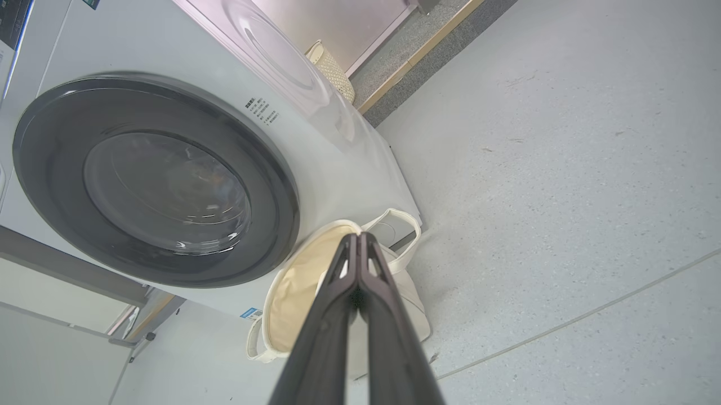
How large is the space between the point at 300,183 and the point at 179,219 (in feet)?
1.10

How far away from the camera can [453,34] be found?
981 millimetres

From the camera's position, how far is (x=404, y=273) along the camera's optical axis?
0.54 meters

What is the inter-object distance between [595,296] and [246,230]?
612 millimetres

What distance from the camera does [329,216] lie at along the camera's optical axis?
1.988ft

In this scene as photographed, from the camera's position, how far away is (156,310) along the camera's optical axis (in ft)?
5.60

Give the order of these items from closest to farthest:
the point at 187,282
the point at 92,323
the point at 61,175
the point at 61,175 < the point at 187,282 < the point at 92,323

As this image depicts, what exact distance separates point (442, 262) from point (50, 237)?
0.82m

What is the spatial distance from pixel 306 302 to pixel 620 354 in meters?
0.56

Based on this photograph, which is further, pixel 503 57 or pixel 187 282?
pixel 503 57

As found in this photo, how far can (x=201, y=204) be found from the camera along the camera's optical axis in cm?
61.7

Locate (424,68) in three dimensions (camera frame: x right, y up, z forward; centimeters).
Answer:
(24.9, 49.9, 104.4)

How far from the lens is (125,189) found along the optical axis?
21.94 inches

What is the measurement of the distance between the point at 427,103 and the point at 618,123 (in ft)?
1.91

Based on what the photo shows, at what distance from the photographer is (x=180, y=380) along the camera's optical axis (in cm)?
119.1

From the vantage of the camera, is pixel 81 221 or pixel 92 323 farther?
pixel 92 323

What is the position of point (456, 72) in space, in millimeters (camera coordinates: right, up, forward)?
(341, 447, 966)

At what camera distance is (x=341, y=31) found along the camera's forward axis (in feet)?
3.91

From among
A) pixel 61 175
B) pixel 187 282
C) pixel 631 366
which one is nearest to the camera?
pixel 631 366

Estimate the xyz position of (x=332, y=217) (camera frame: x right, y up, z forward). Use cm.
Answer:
(-5.8, -3.8, 60.9)

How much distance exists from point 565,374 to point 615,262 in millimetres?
175

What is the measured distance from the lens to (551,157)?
21.74 inches

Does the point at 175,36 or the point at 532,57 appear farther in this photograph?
the point at 532,57
